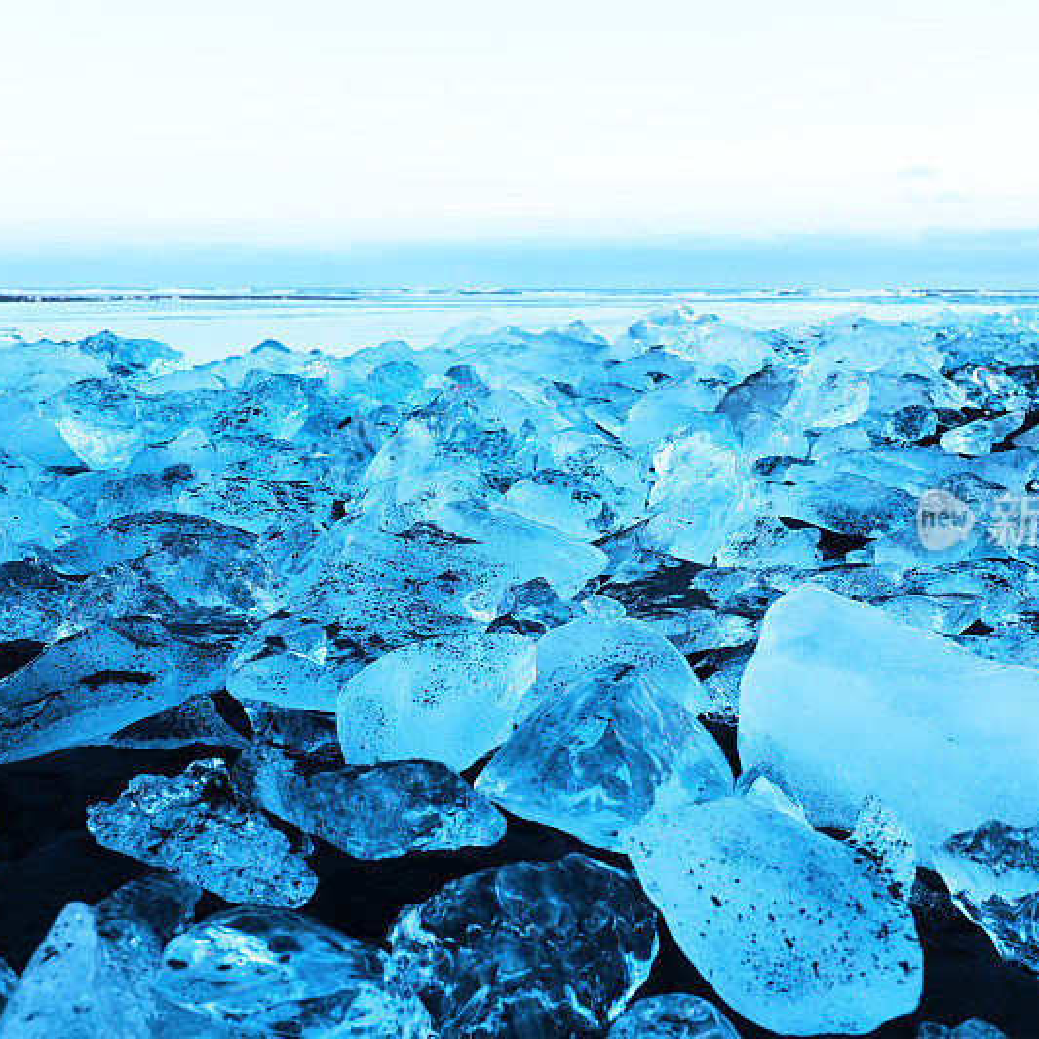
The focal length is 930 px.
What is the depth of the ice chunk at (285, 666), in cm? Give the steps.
Edge pixels: (241, 656), (361, 668)
Real span: about 18.2 cm
Apparent span = sqrt((361 - 241)^2 + (668 - 656)^2) = 121 px
Distance = focal length * real span / apparent span = 930 * 18.2 / 121 = 139.9 cm
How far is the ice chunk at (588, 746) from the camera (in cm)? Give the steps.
Edge pixels: (510, 813), (687, 709)
Real span: about 25.9 cm
Apparent span = sqrt((687 - 510)^2 + (813 - 709)^2) = 205 px
Distance = focal length * real span / apparent span = 930 * 25.9 / 205 = 117.5 cm
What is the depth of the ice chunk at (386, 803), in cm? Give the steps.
Edge pixels: (250, 794), (506, 820)
Real span: about 30.8 cm
Apparent span = sqrt((506 - 250)^2 + (820 - 794)^2) = 257 px
Distance = focal length * real span / apparent span = 930 * 30.8 / 257 = 111.5 cm
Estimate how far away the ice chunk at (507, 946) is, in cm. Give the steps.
Edge pixels: (387, 939), (658, 939)
Real span: about 25.8 cm
Apparent span = 658 - 387 = 271 px
Distance = focal length * real span / apparent span = 930 * 25.8 / 271 = 88.5 cm
